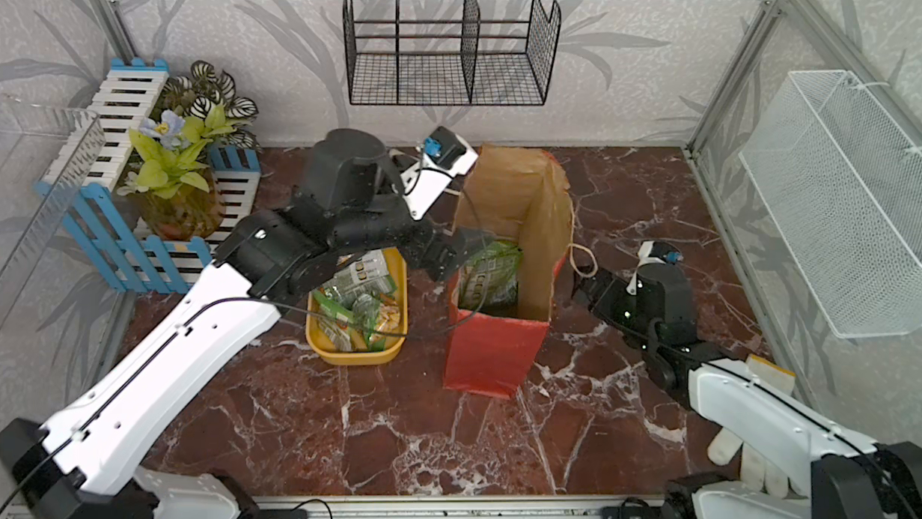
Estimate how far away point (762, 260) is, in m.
1.066
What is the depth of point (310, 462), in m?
0.820
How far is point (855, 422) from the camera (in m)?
0.843
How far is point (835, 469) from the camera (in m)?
0.433
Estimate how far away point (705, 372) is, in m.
0.606
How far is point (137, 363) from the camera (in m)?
0.424
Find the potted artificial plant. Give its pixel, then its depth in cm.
(176, 176), 85.1 cm
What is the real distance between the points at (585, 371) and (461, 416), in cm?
22.2
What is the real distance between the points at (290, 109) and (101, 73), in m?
0.369
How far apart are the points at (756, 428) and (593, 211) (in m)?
0.624
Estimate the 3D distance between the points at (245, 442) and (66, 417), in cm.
48.3
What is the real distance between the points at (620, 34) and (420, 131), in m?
0.462
